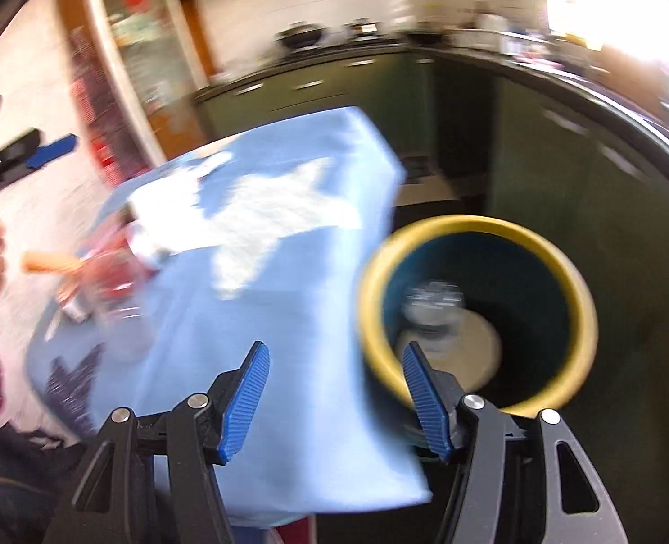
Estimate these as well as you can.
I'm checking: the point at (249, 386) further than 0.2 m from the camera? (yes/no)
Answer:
no
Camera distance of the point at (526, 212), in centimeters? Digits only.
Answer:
65.7
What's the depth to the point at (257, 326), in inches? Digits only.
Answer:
7.7
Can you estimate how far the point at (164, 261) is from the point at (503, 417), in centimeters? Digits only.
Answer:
33.8
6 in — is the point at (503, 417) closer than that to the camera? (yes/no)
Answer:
yes
